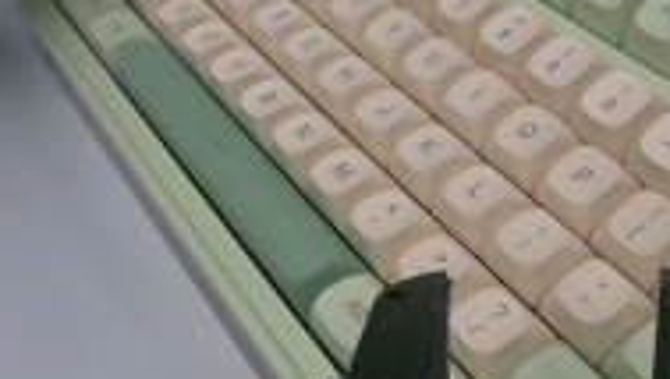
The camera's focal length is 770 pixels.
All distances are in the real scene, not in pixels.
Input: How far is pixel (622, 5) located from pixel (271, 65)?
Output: 97 millimetres
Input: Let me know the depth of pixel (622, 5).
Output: 186 millimetres
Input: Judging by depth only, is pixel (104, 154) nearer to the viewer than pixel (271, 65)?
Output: Nope
